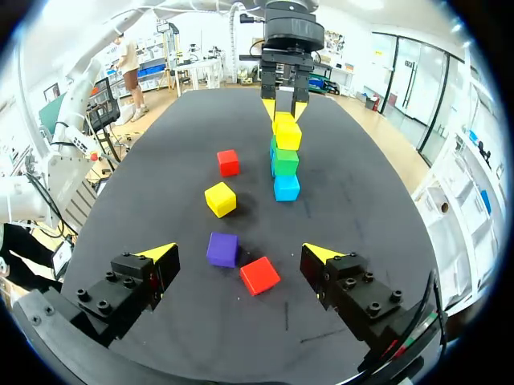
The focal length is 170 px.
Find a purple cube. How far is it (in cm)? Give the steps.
Location: (222, 249)
Endpoints: (207, 248), (237, 252)
Size in pixels = √((237 − 207)² + (252 − 248)²) = 30 px
Physical size ≈ 3.1 cm
Depth = focal length × physical size / size in pixels = 170 × 3.1 / 30 = 17.6 cm
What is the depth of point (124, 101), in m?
2.822
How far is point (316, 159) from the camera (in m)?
0.323
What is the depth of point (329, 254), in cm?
8.3
